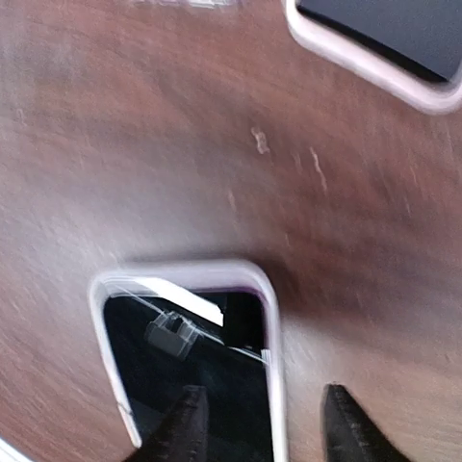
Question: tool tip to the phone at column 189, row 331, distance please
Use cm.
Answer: 5.0

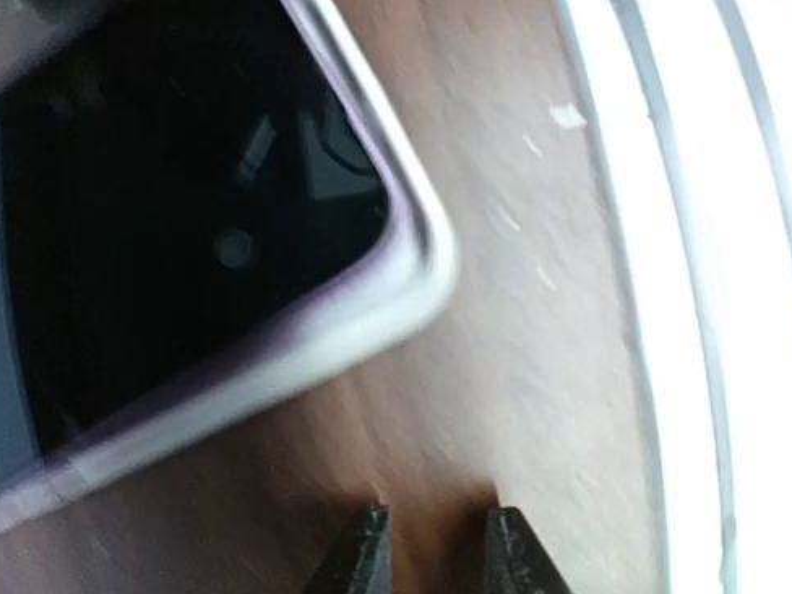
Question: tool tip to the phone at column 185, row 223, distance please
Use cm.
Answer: 7.5

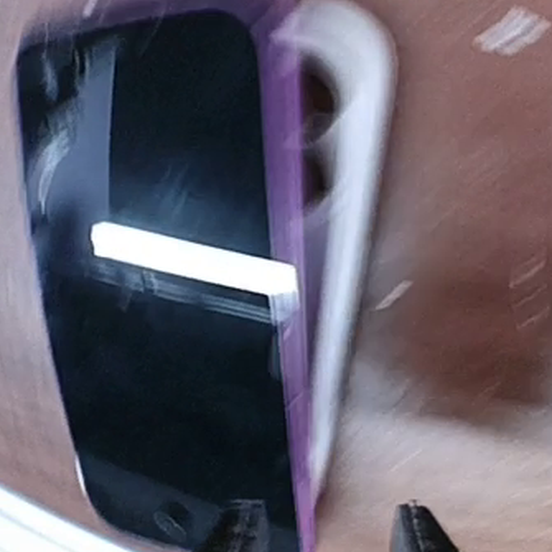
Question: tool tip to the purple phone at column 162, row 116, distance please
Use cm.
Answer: 9.0

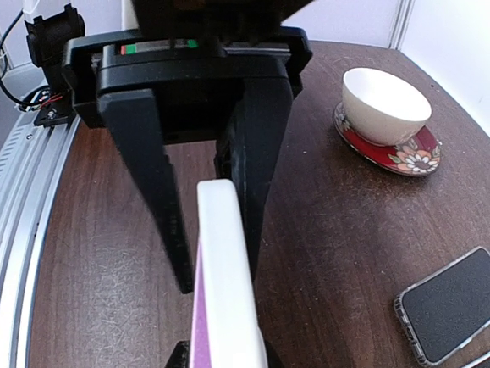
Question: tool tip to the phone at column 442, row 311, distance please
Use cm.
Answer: 21.8

